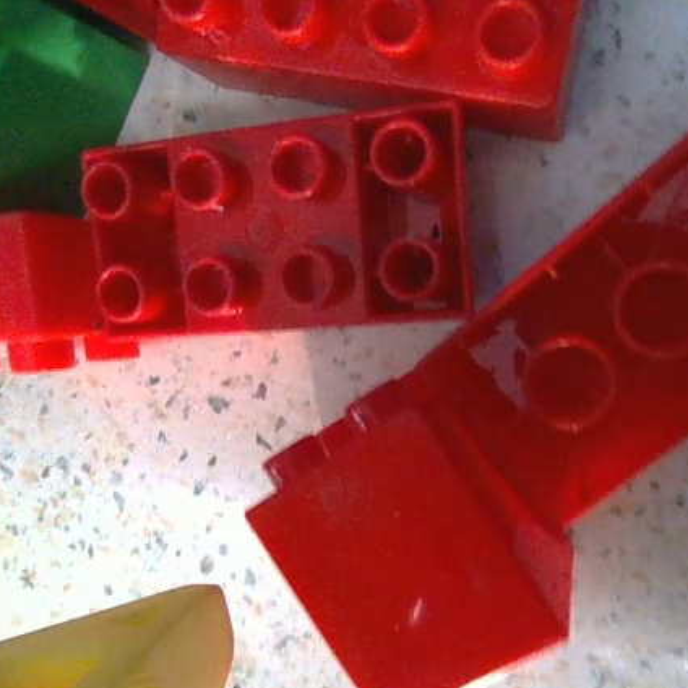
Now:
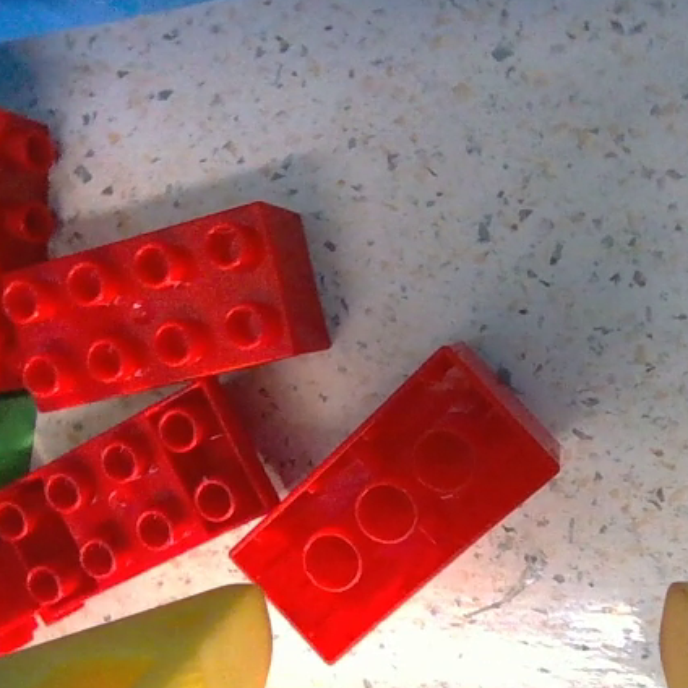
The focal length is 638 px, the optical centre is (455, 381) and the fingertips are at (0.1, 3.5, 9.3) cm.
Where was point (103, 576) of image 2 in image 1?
[205, 314]
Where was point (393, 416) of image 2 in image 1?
out of view
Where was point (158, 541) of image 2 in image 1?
[306, 295]
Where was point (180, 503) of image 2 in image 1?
[354, 258]
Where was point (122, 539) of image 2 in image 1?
[253, 274]
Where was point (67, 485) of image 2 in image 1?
[203, 173]
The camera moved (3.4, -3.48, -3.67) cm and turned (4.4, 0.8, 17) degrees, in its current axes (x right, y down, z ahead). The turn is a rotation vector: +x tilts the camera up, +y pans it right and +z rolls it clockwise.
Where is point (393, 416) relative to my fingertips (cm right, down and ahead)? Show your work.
In image 1: out of view, so can't triangulate
Depth ~ 12.1 cm
Right of the camera = (x - centre x) * depth / focal length = (393 - 455) * 12.1 / 638 = -1.2 cm
Down from the camera = (y - centre y) * depth / focal length = (416 - 381) * 12.1 / 638 = 0.7 cm
Offset = (right, down, depth) - fingertips = (-1.2, 0.7, 12.1) - (0.1, 3.5, 9.3) = (-1.3, -2.8, 2.8) cm
Between the fingers? no
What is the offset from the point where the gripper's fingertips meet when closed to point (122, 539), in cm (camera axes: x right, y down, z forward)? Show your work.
In image 1: (253, 274)
Lens distortion: small
With the camera's turn undone = (253, 274) rotated by (-4.4, -0.8, -17) degrees = (229, 387)
Parallax in y = 387 - 539 = -152 px
Pixels from centre = 387 - 381 = 6 px
Depth = (focal length * move down - pixels from centre * move ahead) / parallax = (638 * (-3.48) - 6 * (-3.67)) / (-152) = (-2220.24 - (-22.02)) / (-152) = -2198.22 / (-152) = 14.5 cm
Right of the camera = (x - centre x) * depth / focal length = (122 - 455) * 14.5 / 638 = -7.6 cm
Down from the camera = (y - centre y) * depth / focal length = (539 - 381) * 14.5 / 638 = 3.6 cm
Offset = (right, down, depth) - fingertips = (-7.6, 3.6, 14.5) - (0.1, 3.5, 9.3) = (-7.7, 0.1, 5.2) cm
Between the fingers? no
